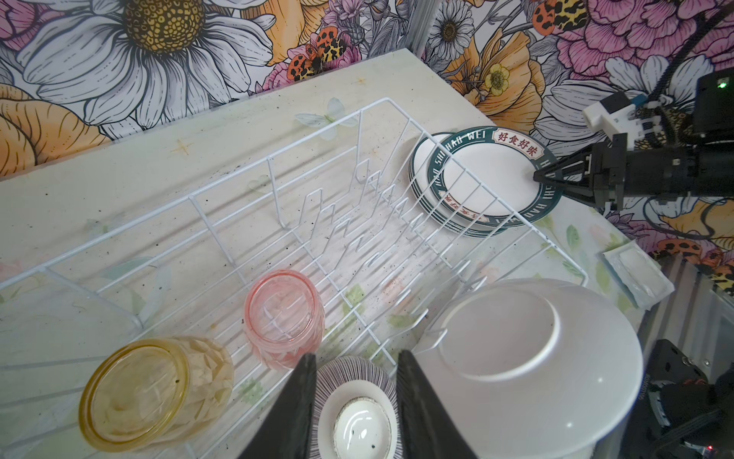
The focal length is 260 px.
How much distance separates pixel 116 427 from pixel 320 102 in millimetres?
495

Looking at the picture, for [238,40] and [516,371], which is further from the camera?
[238,40]

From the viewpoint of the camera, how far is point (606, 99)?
36.6 centimetres

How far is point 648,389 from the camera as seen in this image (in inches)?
13.91

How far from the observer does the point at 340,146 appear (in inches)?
18.44

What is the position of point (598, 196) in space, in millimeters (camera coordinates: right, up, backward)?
(322, 30, -344)

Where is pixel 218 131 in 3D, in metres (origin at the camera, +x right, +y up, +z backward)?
(-0.232, 0.139, -0.432)

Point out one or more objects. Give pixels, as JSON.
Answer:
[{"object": "pink glass tumbler", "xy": [283, 318]}, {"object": "amber glass tumbler", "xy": [155, 391]}]

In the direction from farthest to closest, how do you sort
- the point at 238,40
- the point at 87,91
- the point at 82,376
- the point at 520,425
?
the point at 238,40 > the point at 87,91 > the point at 82,376 > the point at 520,425

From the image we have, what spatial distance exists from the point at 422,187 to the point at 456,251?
0.108 meters

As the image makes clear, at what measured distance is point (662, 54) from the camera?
41.1cm

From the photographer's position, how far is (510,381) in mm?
201

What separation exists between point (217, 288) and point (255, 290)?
13.7cm

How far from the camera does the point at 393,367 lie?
313 millimetres

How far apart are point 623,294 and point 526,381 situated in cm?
39.6

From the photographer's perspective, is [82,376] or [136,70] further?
[136,70]

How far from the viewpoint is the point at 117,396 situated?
6.70 inches

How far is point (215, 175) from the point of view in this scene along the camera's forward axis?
392mm
